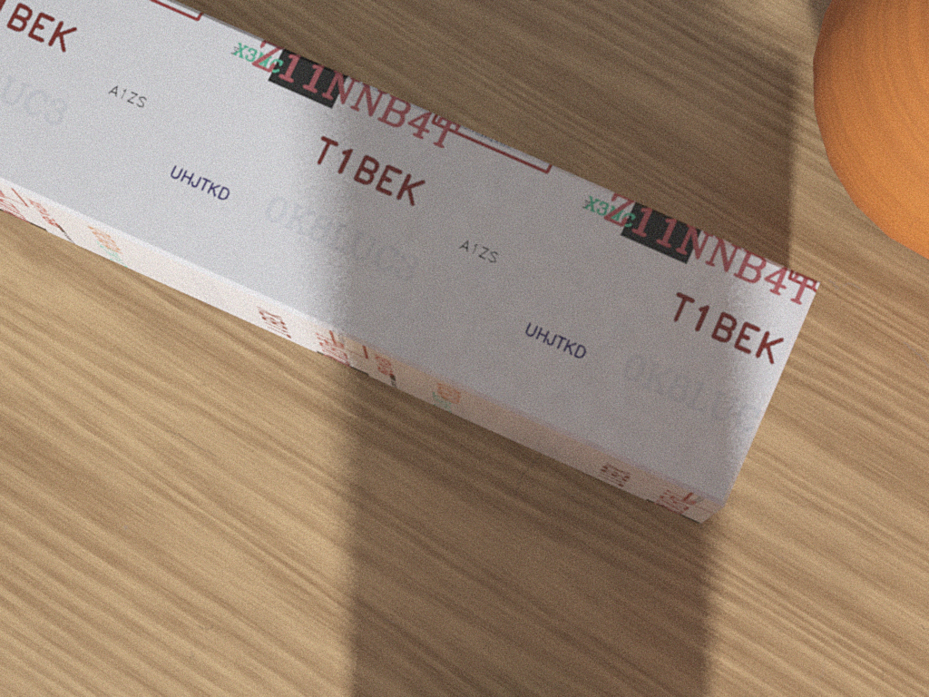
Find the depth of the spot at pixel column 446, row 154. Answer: ~330 mm
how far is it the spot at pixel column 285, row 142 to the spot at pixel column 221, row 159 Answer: ~12 mm
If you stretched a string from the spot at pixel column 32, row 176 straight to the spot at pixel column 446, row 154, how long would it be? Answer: ~74 mm
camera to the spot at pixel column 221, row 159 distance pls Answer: ~330 mm
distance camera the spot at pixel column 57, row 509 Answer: ~352 mm
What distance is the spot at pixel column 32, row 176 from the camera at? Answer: ~329 mm
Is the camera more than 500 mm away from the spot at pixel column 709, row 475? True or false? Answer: false
